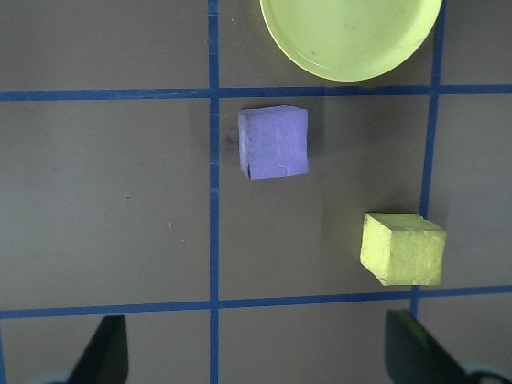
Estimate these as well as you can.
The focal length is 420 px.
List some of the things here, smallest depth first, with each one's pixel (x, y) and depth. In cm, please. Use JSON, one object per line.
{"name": "purple cube", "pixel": [273, 140], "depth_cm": 39.4}
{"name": "yellow cube", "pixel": [398, 248], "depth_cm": 42.6}

